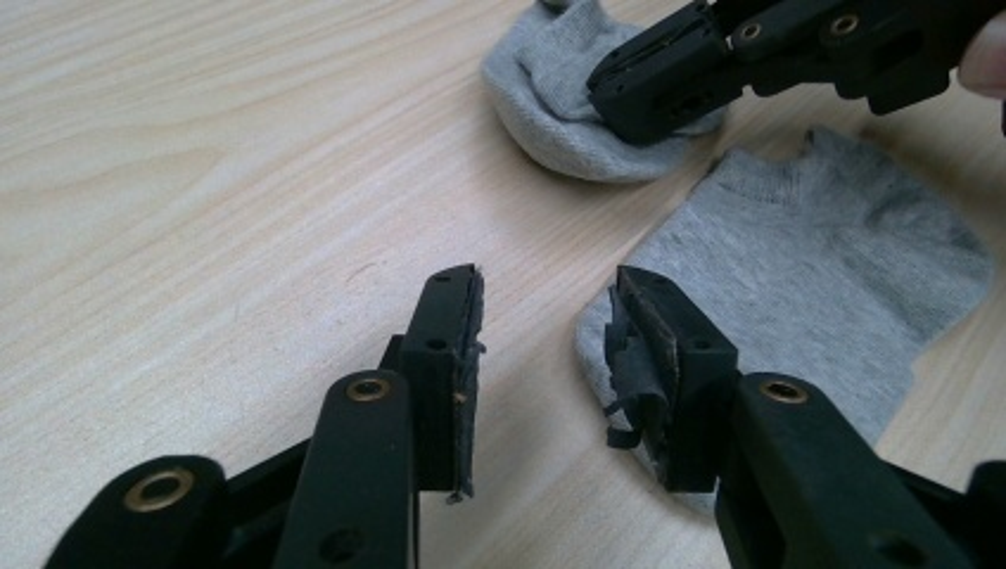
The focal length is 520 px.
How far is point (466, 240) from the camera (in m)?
0.147
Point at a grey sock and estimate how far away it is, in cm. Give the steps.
Position in the image: (826, 259)
Opposite edges: (704, 179), (922, 348)
Span in pixels = √((922 − 704)² + (348 − 179)²) = 276 px
Physical span ≈ 7.9 cm
Depth = focal length × physical span / span in pixels = 520 × 7.9 / 276 = 14.9 cm
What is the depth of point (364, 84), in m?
0.174
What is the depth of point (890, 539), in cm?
4.7
